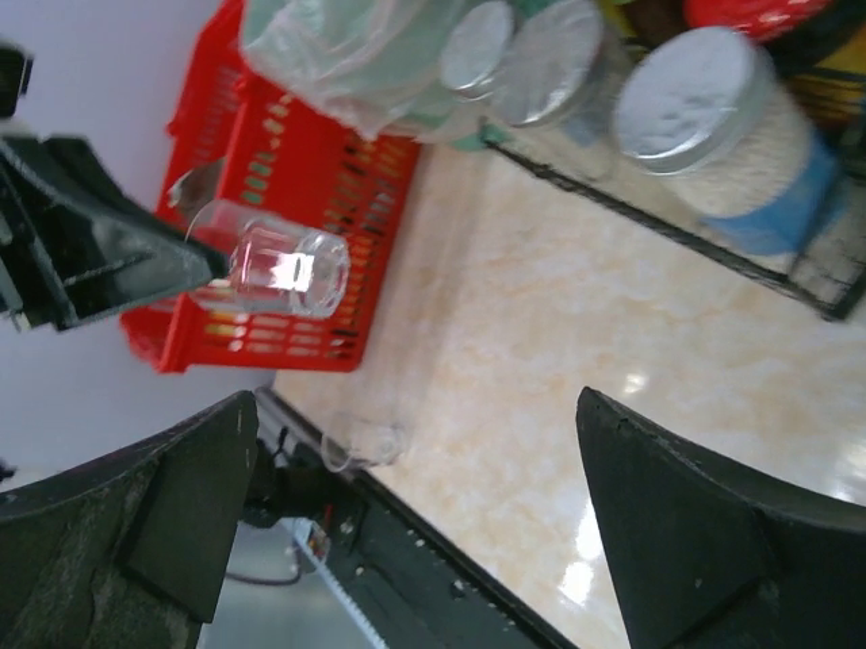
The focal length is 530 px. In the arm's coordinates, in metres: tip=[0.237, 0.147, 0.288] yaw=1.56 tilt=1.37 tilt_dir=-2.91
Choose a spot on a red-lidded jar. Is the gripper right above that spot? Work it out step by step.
Red-lidded jar: at (813, 39)
Where the gripper would land: (763, 476)
Gap right in the picture: about 0.100 m
Gap up in the picture: about 0.149 m
Picture right, in the arm's axes = (cos(yaw), sin(yaw)) = (cos(1.56), sin(1.56)) = (0.011, 1.000)
Picture up, in the arm's axes = (-sin(yaw), cos(yaw)) = (-1.000, 0.011)
Move = gap right * picture right + gap up * picture up = 0.100 * (0.011, 1.000) + 0.149 * (-1.000, 0.011) = (-0.148, 0.102) m
Goal = tip + move = (0.237, 0.147) + (-0.148, 0.102) = (0.089, 0.249) m
Distance to move = sqrt((-0.148)^2 + 0.102^2) = 0.180 m
Lined up (within 0.02 m)? 0.180 >= 0.02, so no
